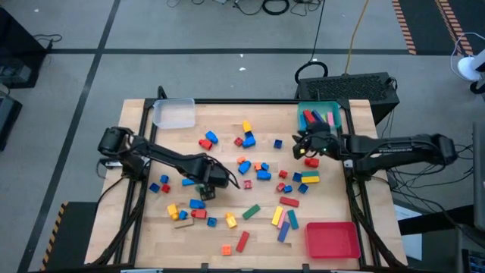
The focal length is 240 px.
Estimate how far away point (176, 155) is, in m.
0.726
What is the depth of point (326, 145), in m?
0.743
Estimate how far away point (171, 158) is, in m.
0.716
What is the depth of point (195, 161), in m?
0.754
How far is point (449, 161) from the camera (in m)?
0.696
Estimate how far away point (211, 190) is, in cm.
90.5
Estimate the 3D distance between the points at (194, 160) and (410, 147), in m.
0.642
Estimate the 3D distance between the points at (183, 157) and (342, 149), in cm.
50.2
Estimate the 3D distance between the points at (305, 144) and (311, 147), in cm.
2.4
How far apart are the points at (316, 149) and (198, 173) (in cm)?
41.9
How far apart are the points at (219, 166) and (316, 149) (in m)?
0.359
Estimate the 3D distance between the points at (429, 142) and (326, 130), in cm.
31.1
